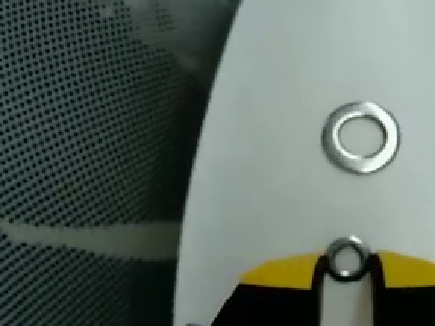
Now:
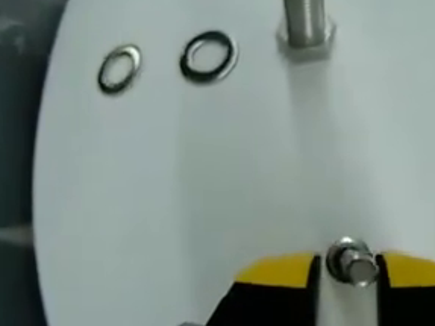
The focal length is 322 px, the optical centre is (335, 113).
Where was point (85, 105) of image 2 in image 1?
[297, 172]
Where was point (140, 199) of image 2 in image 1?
hidden
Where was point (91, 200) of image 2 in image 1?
hidden
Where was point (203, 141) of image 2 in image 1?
out of view
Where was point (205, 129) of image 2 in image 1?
out of view
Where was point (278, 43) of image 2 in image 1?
out of view
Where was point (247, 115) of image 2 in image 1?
out of view
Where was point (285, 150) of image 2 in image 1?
out of view
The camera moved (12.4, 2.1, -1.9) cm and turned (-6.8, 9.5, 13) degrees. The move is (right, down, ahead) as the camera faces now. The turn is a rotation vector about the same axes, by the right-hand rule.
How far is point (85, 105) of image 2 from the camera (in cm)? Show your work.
Same point in image 1: (297, 172)
Lens distortion: too large to triangulate
Depth by eye ≈ 16.1 cm
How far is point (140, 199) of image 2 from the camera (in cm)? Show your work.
Same point in image 1: hidden, so can't triangulate
Depth by eye ≈ 14.1 cm
